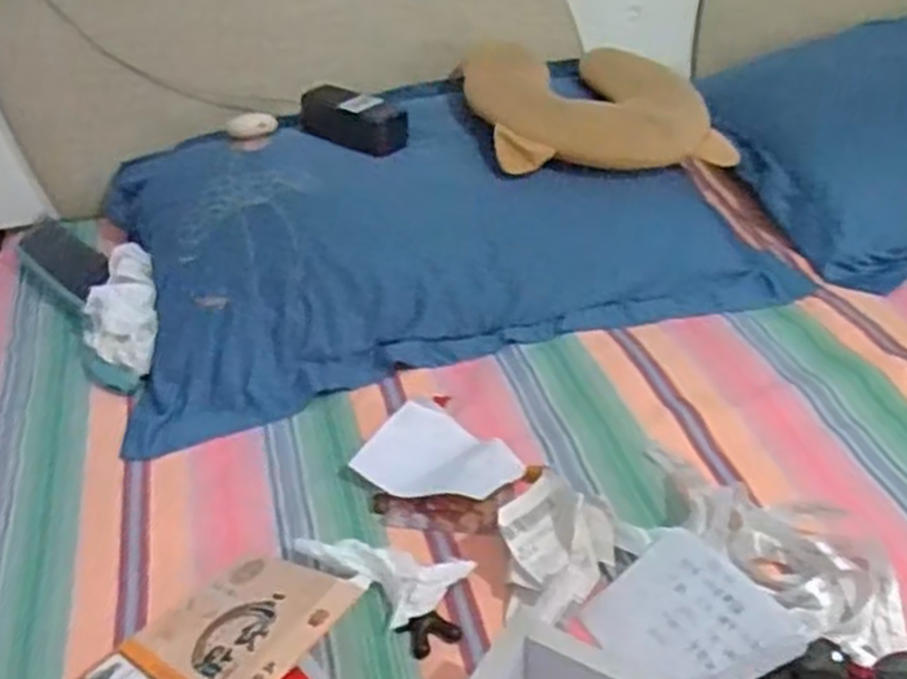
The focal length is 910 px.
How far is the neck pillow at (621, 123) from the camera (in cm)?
111.7
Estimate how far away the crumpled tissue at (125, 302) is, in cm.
95.7
